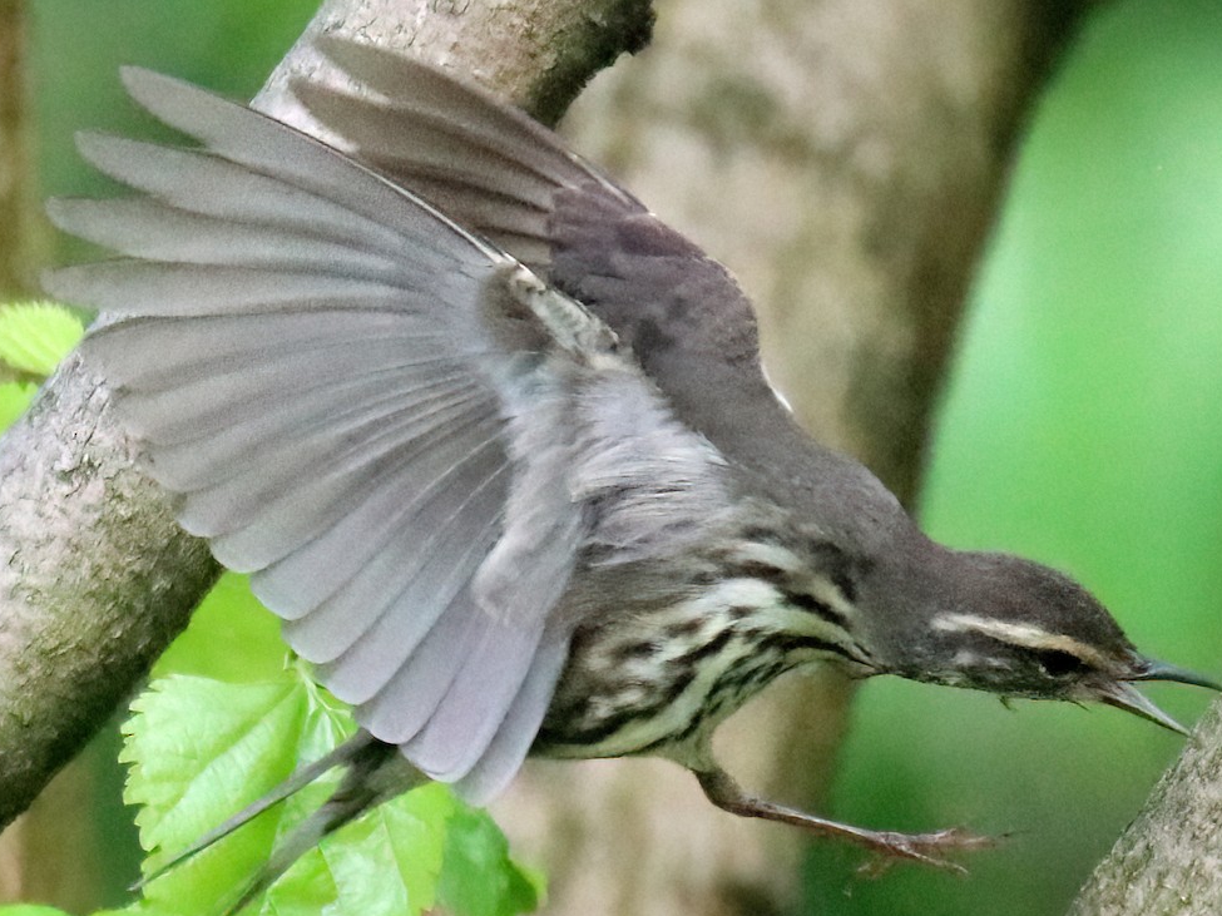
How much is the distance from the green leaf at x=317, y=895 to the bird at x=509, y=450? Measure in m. 0.059 m
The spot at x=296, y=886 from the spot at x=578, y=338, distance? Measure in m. 0.075 m
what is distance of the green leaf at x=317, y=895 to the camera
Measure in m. 0.342 m
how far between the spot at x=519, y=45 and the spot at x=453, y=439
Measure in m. 0.053 m
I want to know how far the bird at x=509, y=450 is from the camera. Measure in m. 0.339 m
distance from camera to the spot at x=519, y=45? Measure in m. 0.352 m
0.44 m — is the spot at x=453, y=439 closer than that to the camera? yes
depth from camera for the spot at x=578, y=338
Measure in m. 0.335 m
